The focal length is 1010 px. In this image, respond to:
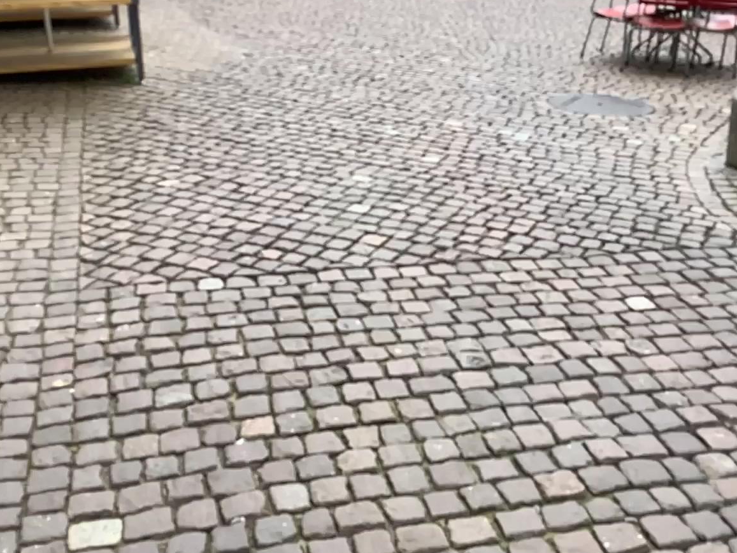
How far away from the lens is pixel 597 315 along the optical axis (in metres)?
3.42

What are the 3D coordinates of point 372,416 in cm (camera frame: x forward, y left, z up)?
(279, -1, -38)

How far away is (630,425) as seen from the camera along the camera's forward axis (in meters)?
2.74

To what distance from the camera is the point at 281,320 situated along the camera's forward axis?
11.0 ft

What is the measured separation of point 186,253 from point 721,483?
221 cm

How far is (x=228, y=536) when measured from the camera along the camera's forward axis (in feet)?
7.63

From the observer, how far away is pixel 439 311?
3.44 metres

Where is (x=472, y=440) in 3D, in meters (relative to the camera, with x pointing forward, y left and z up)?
(2.67, -0.27, -0.43)

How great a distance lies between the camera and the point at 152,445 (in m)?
2.68

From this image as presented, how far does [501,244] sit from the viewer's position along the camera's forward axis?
161 inches

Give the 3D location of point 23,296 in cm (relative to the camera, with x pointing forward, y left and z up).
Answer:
(355, 119, -7)

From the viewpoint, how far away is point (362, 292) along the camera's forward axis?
358 centimetres

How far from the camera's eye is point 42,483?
2522 mm
